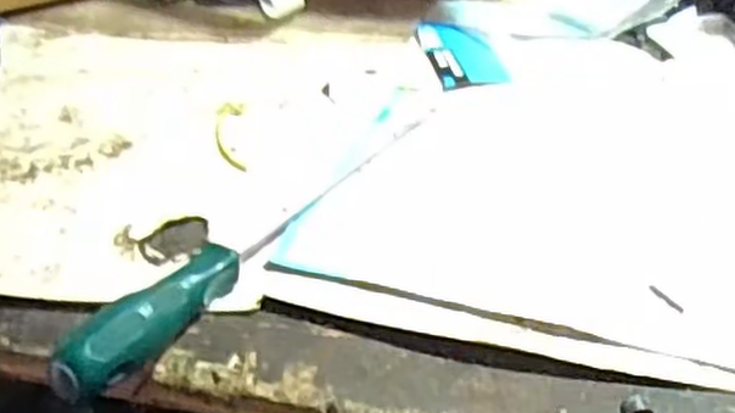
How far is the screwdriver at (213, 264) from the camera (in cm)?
44.8
